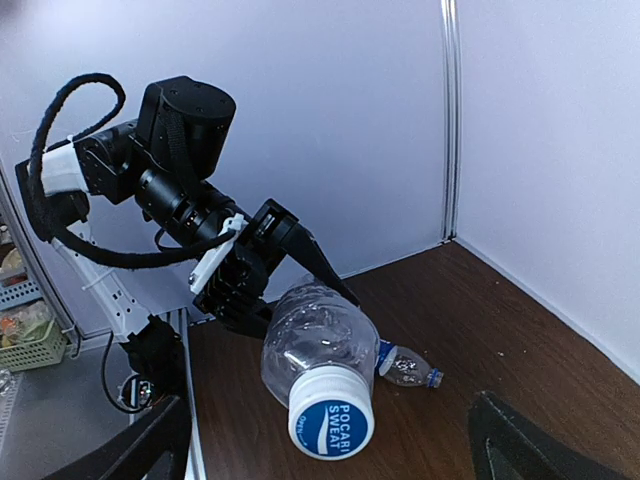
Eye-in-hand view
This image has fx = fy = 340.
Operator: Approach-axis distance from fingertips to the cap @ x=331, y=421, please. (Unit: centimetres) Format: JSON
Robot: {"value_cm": 1}
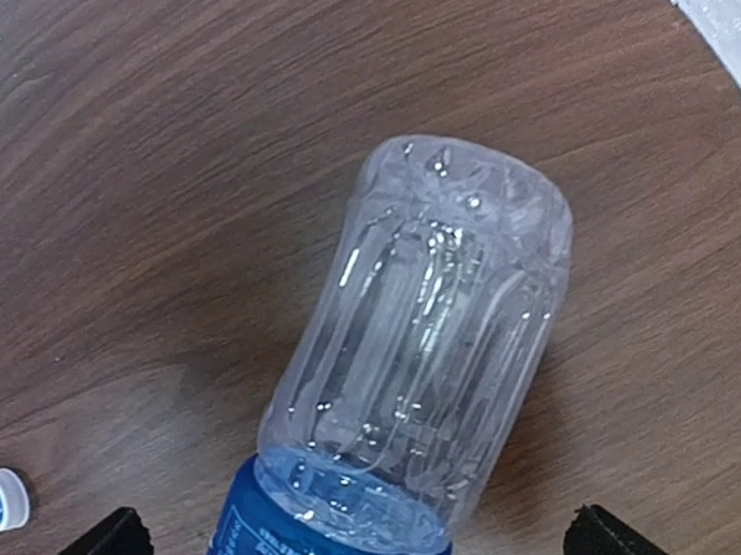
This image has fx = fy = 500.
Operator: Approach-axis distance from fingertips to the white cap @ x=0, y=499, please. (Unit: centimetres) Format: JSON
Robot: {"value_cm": 6}
